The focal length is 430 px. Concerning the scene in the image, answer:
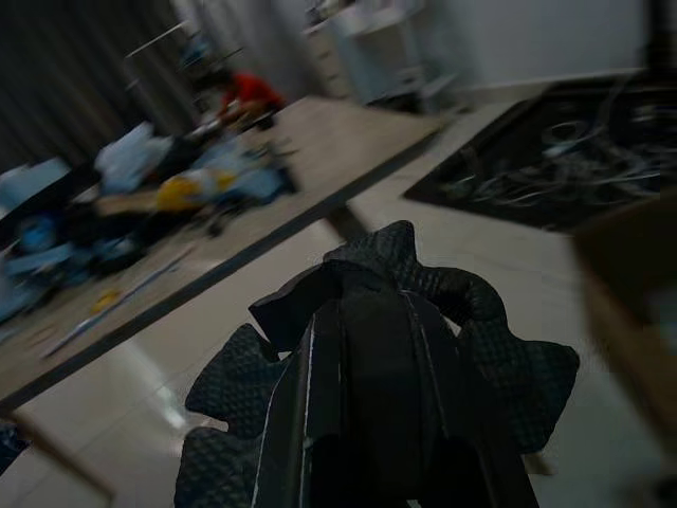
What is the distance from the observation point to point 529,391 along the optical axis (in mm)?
95

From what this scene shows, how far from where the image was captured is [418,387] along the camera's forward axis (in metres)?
0.075

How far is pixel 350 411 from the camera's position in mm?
73

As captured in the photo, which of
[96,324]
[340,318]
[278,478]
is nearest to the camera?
[278,478]

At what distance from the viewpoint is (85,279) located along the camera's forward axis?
0.709m

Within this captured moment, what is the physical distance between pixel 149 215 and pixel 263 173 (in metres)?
0.209

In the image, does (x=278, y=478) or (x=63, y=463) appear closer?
(x=278, y=478)

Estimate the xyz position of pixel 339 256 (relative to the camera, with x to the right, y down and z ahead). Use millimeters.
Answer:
(-1, 2, 127)

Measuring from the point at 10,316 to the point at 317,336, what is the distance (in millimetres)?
869

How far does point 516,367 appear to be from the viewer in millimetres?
98

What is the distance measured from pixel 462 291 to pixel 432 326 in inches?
1.41

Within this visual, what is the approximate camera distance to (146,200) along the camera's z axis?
656 millimetres

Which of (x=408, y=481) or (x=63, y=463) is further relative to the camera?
(x=63, y=463)

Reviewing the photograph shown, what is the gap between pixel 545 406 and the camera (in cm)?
9.4

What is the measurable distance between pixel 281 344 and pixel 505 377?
6.5cm

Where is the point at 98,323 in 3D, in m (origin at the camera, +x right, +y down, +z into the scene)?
(-0.306, 0.093, 0.540)

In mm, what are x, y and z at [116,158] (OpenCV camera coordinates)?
(-395, -162, 754)

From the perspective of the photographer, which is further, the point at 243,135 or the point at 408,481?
the point at 243,135

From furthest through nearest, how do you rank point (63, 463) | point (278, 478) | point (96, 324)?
point (63, 463) → point (96, 324) → point (278, 478)

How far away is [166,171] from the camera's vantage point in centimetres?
77.9

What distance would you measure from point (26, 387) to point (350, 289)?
549 mm

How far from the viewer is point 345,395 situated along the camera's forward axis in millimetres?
72

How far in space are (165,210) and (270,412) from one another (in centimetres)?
62.8
